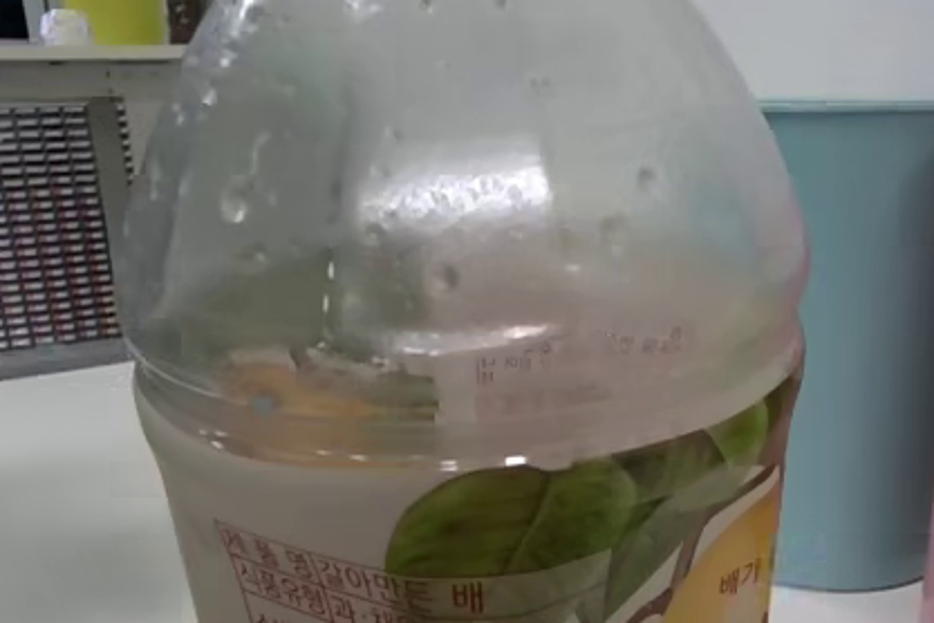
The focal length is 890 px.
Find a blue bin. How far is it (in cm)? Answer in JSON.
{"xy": [885, 214], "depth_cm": 35.2}
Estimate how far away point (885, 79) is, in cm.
54.8
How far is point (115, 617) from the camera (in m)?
0.41
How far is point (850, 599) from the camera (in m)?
0.41
